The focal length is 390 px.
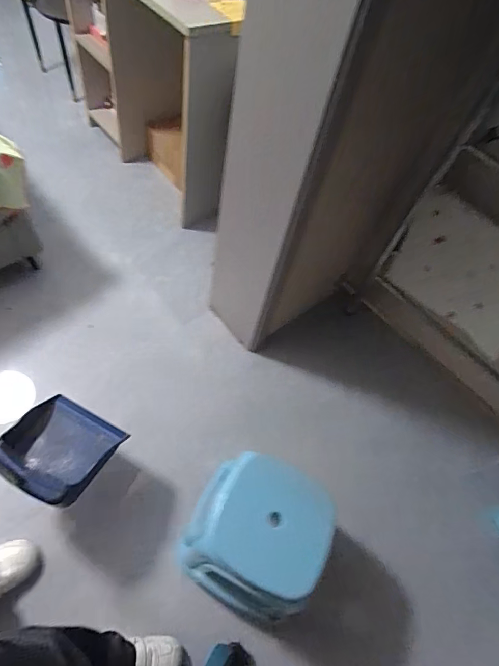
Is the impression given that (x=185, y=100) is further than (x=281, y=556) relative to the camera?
Yes

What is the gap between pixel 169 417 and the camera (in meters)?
1.197

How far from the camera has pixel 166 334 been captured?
1400 mm

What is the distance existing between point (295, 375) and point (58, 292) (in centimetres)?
88.8

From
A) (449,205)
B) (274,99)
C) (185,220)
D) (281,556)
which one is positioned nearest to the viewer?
(281,556)

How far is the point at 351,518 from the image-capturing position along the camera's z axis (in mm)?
1254

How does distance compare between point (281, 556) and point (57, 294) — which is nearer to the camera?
point (281, 556)

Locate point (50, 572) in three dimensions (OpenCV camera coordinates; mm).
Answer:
(-511, 612, 997)

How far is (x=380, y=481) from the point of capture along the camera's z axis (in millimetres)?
1289

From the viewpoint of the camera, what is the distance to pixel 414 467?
1.302 meters

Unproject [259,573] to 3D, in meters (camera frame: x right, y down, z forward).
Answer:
(0.019, 0.484, 0.796)

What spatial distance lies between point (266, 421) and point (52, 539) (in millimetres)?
674

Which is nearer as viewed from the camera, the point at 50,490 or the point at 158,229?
the point at 50,490

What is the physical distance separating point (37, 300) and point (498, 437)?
5.294 feet

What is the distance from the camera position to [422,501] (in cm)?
126.9

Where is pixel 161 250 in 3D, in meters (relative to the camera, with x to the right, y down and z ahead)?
(-0.360, -0.339, 1.563)

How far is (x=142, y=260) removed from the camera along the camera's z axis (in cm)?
154.1

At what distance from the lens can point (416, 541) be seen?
3.996 feet

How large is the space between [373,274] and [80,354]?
1.036m

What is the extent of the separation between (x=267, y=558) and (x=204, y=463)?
37.9 centimetres

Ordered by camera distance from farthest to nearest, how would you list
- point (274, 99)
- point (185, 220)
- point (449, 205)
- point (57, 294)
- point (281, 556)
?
point (185, 220), point (57, 294), point (274, 99), point (449, 205), point (281, 556)

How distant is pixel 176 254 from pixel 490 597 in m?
1.494

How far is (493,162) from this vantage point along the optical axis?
89.1 cm
